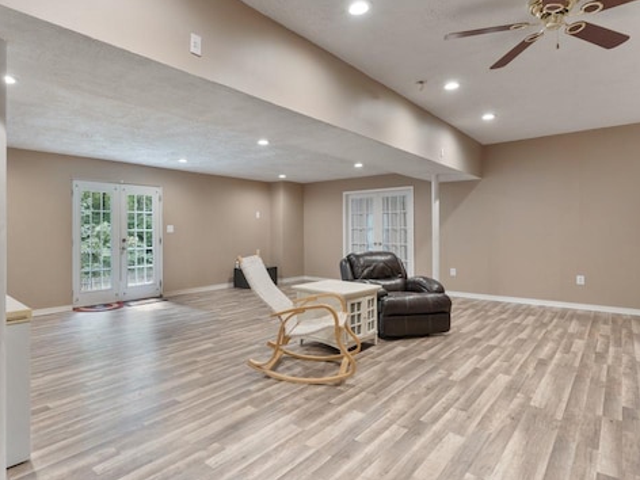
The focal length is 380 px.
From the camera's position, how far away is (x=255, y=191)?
870 centimetres

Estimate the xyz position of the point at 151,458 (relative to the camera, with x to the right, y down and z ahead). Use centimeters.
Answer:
(-92, 119, 197)

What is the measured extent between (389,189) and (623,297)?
13.3ft

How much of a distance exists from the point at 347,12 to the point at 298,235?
6999 millimetres

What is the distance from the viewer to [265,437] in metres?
2.24

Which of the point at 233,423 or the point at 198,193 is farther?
the point at 198,193

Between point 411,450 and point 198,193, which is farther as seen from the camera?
point 198,193

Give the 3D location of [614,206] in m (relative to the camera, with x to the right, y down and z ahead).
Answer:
(4.19, -0.49, 5.99)

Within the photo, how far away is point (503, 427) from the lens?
2.52 meters

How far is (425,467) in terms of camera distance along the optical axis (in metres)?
2.06

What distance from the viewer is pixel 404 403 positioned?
9.11 ft

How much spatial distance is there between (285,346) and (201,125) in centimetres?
260

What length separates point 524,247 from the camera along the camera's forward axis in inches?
261

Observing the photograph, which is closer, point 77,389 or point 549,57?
point 77,389

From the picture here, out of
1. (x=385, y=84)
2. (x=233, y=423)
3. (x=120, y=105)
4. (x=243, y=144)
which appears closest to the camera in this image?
(x=233, y=423)

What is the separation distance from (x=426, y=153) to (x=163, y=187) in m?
4.67

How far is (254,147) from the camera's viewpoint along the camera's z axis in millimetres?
5162

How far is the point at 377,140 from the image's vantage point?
13.0ft

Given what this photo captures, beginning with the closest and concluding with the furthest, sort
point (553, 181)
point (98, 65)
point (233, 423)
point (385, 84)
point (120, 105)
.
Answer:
point (98, 65)
point (233, 423)
point (120, 105)
point (385, 84)
point (553, 181)

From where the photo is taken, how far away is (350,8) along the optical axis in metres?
2.57

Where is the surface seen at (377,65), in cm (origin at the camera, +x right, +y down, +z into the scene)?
(50, -160, 351)

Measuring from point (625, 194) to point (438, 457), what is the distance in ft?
18.2

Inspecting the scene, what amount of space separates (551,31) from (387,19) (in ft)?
4.29
